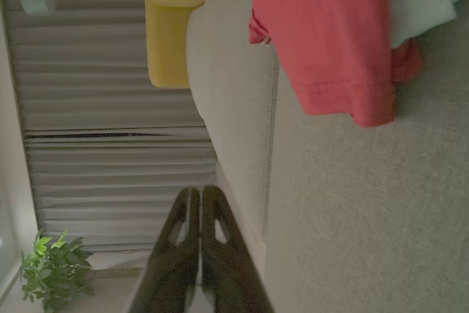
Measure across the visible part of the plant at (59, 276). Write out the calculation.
True size ≈ 58.7 cm
Opposite edges: (21, 279), (86, 275)
Size in pixels = sqrt((86 - 21)^2 + (279 - 275)^2) = 65 px
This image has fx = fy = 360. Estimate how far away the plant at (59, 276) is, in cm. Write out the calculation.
Depth = focal length * true size / size in pixels = 360 * 58.7 / 65 = 325.1 cm
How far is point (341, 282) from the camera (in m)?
0.23
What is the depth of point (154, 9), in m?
2.59
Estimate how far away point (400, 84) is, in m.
0.17
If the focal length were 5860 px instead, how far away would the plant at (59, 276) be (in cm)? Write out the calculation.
Depth = focal length * true size / size in pixels = 5860 * 58.7 / 65 = 5292.0 cm
